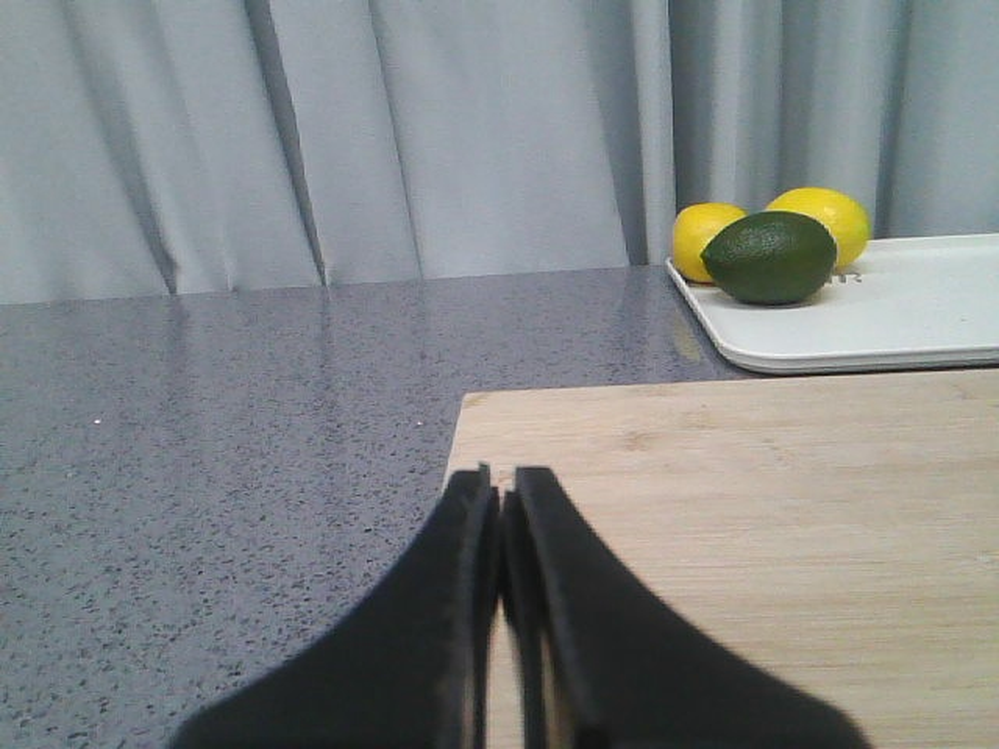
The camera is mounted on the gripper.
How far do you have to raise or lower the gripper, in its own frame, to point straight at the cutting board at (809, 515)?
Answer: 7.5 cm down
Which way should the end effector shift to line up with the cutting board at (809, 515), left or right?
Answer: Right
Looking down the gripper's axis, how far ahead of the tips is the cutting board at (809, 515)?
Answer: 12.6 cm
